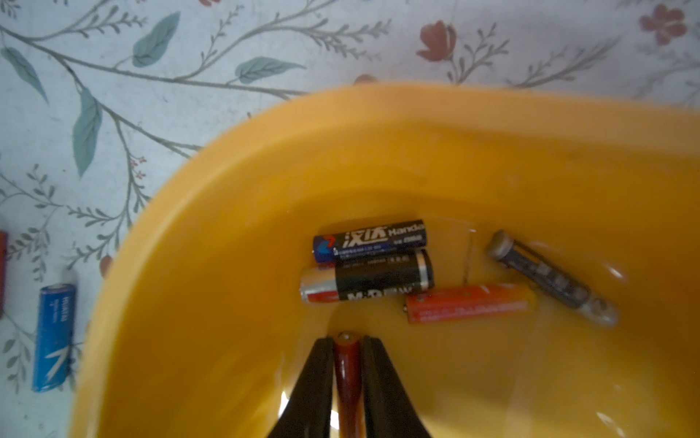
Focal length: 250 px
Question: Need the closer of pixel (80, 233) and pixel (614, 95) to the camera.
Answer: pixel (614, 95)

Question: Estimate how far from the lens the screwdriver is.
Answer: screwdriver not found

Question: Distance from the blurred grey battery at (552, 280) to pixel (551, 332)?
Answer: approx. 2.0 cm

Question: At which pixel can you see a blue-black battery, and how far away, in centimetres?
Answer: (369, 239), 9.2 cm

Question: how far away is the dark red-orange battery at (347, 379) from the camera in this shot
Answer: approx. 7.9 cm

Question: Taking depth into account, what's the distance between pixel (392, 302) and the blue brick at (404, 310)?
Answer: not in this picture

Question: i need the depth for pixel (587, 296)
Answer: approx. 8.7 cm

